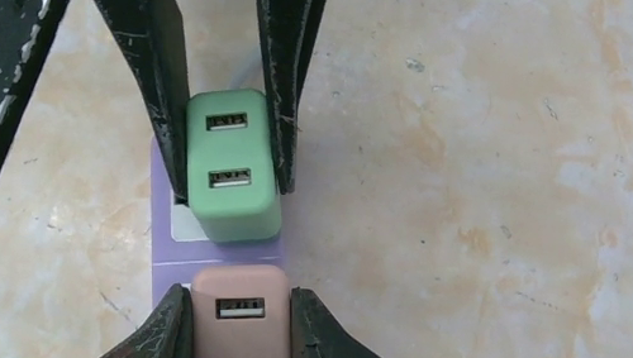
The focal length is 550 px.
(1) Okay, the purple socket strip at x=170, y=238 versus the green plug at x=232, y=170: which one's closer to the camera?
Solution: the green plug
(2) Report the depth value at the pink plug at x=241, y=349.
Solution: 132 mm
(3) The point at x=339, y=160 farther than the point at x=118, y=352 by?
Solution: 151 mm
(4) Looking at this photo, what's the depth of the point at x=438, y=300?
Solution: 230 mm
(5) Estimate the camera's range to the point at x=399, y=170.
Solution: 246 mm
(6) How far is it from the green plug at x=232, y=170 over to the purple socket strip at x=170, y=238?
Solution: 58 mm
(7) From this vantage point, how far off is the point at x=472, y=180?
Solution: 248 mm
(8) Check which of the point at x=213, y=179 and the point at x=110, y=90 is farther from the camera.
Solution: the point at x=110, y=90
